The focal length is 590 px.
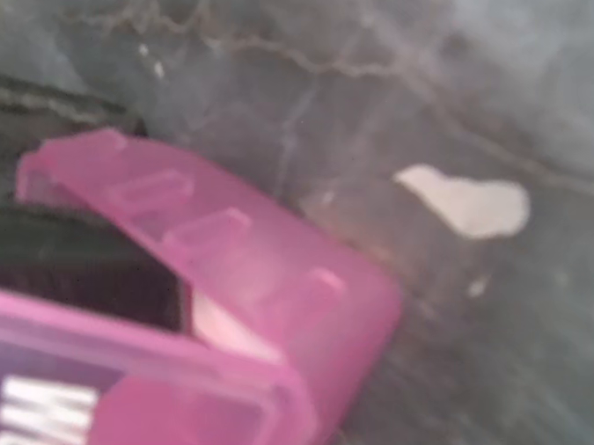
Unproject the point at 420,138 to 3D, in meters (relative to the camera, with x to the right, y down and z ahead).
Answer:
(0.009, -0.006, 0.055)

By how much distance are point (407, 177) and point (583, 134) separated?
0.01 meters

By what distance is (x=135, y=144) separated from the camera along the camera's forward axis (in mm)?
68

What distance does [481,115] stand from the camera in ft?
0.17

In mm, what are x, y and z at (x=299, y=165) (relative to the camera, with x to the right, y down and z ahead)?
(0, -5, 61)

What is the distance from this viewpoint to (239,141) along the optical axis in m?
0.06

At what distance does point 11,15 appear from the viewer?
7.1 cm

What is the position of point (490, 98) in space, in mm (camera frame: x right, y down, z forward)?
(14, -9, 52)

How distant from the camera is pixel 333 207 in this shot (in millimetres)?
60

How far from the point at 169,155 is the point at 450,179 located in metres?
0.03

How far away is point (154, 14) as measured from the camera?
0.06 meters

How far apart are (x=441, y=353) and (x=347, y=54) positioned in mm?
27

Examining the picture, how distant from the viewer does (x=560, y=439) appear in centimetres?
5.8

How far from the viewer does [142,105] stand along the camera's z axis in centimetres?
6.7

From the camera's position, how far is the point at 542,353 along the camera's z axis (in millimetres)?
57
